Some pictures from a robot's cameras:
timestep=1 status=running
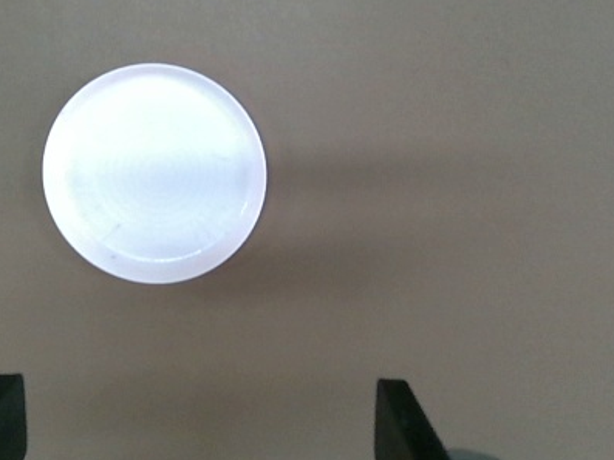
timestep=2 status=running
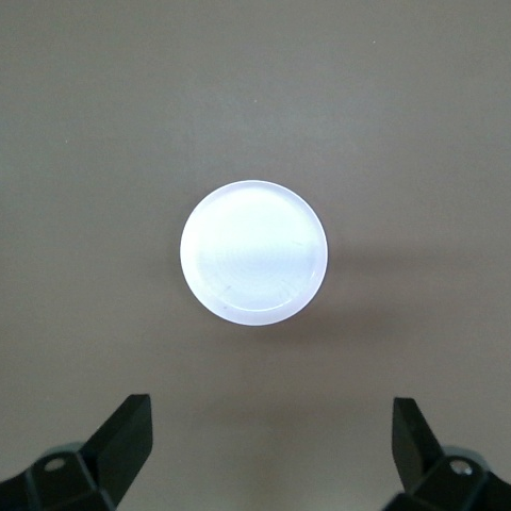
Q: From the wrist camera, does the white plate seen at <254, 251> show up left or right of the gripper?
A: left
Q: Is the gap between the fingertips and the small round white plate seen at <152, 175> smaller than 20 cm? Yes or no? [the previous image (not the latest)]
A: no
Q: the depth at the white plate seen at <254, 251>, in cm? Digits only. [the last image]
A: 53.8
